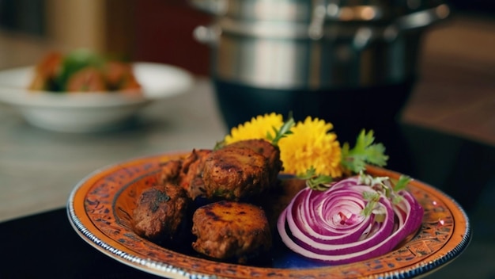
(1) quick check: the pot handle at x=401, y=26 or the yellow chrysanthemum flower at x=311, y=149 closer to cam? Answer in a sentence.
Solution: The nearer one is the yellow chrysanthemum flower.
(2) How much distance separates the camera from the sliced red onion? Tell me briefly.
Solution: Roughly 67.5 cm.
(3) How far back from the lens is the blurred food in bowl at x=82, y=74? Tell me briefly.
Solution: 104.8 cm from the camera.
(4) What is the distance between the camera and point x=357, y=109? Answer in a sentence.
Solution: I'd estimate 93.1 cm.
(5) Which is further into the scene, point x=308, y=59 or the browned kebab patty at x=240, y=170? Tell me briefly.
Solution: Probably point x=308, y=59.
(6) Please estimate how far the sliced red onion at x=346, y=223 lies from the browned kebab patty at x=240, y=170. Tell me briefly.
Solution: Around 8.2 cm.
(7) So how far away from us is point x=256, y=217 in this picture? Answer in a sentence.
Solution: Its depth is about 64.4 cm.
